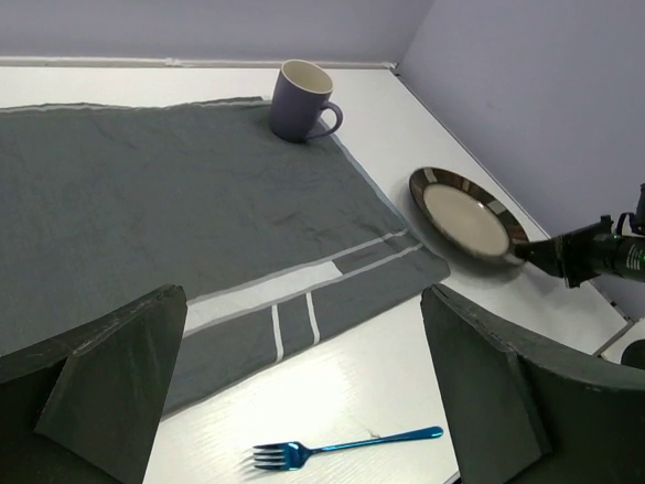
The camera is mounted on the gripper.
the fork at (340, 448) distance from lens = 40.9 centimeters
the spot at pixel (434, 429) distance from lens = 45.8 centimeters
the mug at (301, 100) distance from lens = 61.3 centimeters
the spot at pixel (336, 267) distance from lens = 54.8 centimeters
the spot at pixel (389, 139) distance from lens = 78.6 centimeters
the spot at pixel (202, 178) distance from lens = 54.9 centimeters
